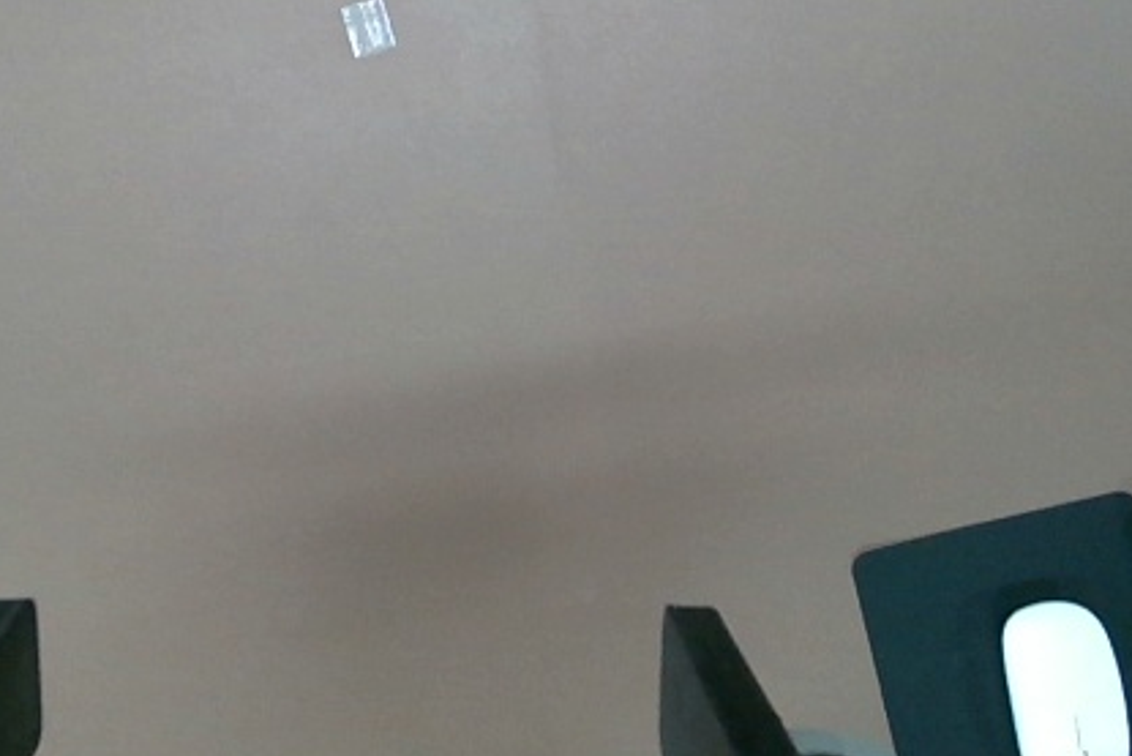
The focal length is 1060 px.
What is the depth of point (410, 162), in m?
0.604
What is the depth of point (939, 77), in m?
0.580
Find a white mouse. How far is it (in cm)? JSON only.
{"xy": [1070, 697], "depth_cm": 58.6}
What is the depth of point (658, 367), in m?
0.603
